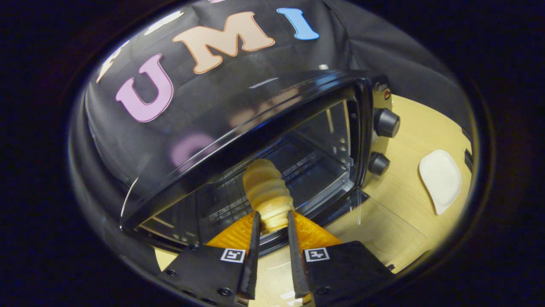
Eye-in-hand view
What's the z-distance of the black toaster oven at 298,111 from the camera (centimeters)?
approx. 7.6 centimeters

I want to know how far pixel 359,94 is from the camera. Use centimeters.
approx. 8.9 centimeters

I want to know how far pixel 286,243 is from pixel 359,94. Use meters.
approx. 0.215 meters

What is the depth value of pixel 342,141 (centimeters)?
approx. 16.1 centimeters

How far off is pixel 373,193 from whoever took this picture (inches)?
approx. 7.6 inches

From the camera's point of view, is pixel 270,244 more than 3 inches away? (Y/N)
Y

